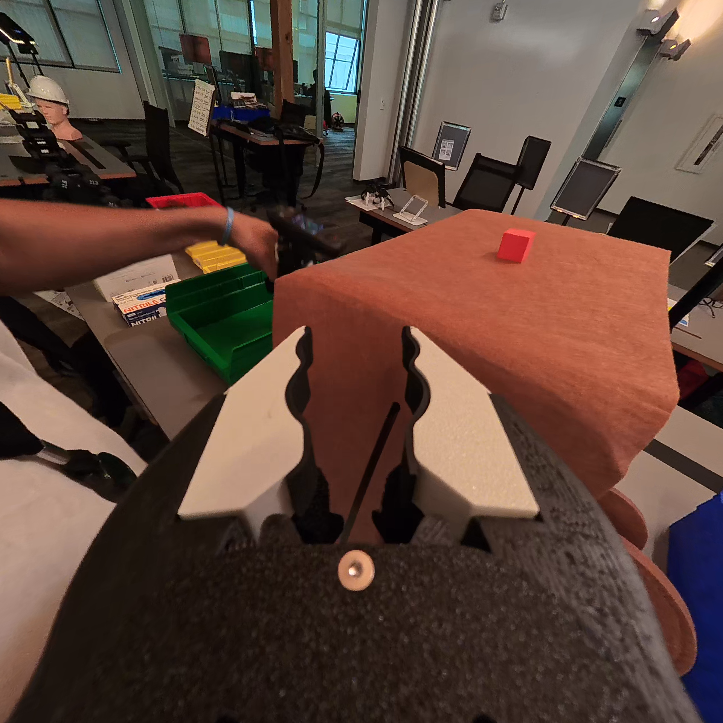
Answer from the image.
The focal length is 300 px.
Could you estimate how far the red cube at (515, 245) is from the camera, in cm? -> approximately 30.5 centimetres
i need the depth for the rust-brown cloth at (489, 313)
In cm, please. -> approximately 20.4 centimetres
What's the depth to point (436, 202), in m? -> approximately 2.073 metres
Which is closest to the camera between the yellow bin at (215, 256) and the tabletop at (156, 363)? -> the tabletop
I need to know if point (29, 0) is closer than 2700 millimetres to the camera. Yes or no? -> no
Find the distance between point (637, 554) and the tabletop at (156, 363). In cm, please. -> approximately 62.9 centimetres
